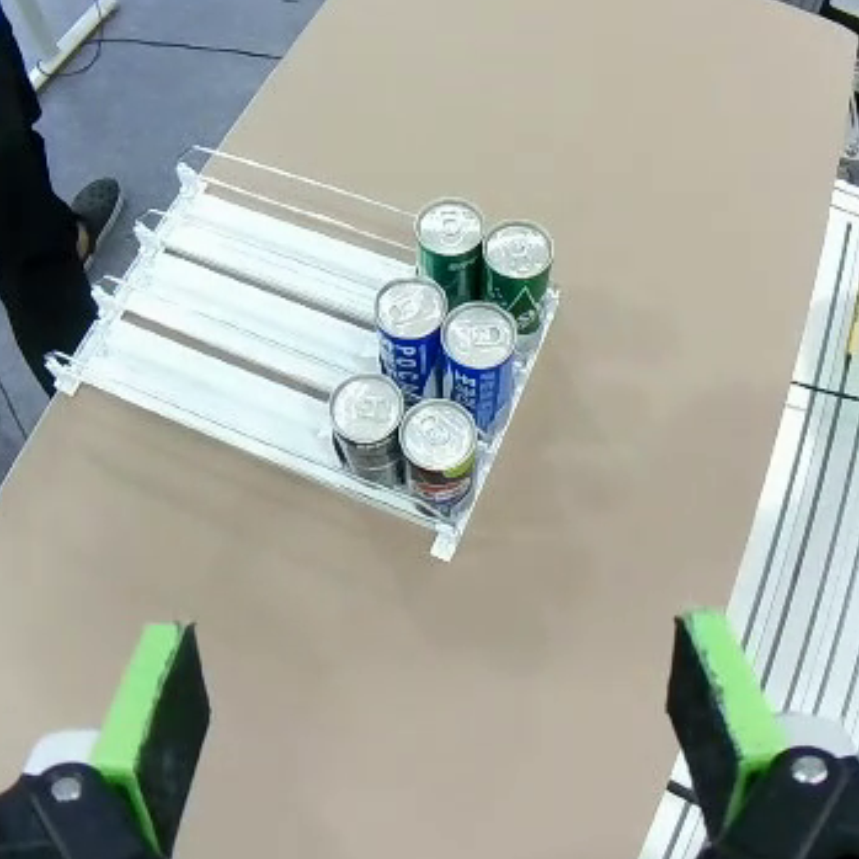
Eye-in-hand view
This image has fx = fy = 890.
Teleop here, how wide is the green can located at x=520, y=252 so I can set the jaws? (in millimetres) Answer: 44 millimetres.
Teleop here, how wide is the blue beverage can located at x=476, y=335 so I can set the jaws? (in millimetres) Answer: 44 millimetres.
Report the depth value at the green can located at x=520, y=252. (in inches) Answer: 24.8 inches.
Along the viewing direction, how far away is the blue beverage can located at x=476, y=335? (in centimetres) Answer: 60.0 centimetres.
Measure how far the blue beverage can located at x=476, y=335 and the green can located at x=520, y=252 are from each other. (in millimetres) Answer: 76 millimetres.
